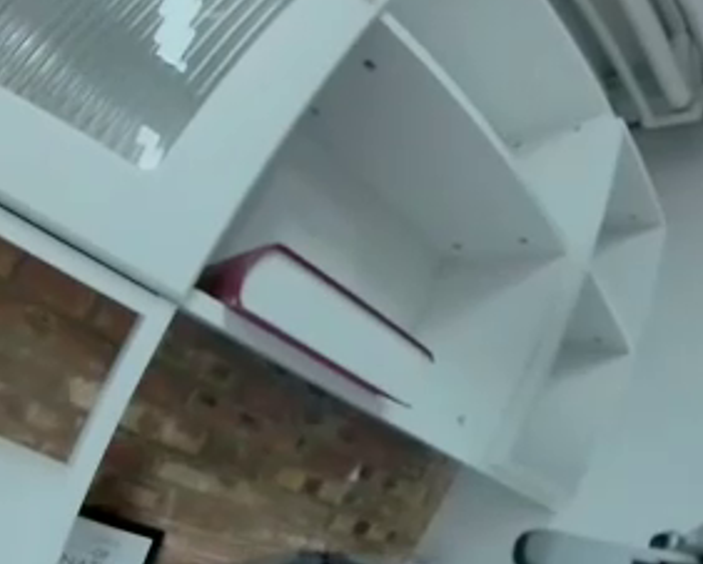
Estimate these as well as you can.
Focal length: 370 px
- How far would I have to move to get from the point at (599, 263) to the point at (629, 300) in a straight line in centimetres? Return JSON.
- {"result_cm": 12.9}
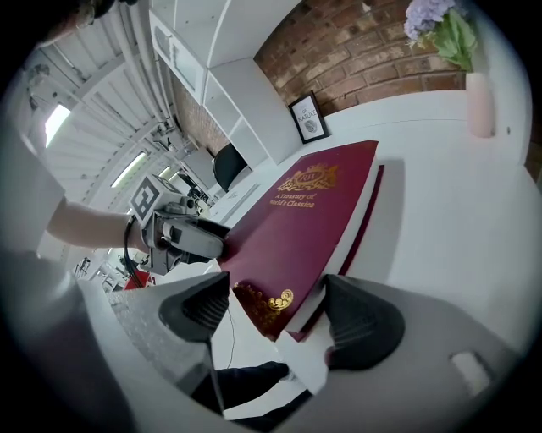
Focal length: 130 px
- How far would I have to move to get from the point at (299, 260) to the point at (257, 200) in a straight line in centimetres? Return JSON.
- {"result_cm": 32.4}
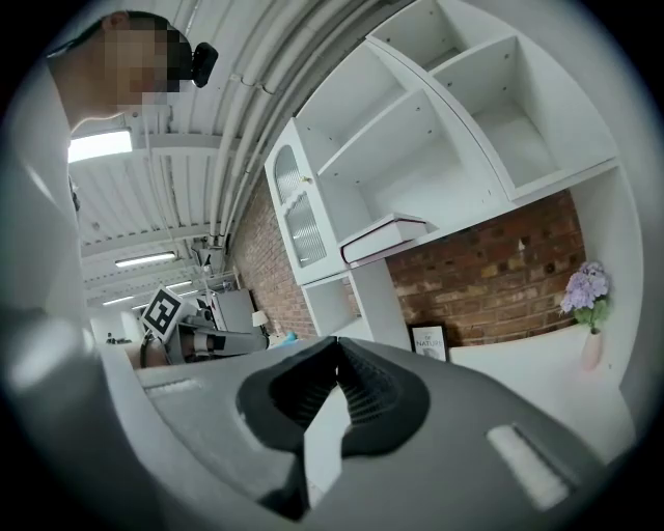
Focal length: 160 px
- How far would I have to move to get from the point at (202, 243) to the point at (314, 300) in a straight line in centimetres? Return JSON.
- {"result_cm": 321.0}
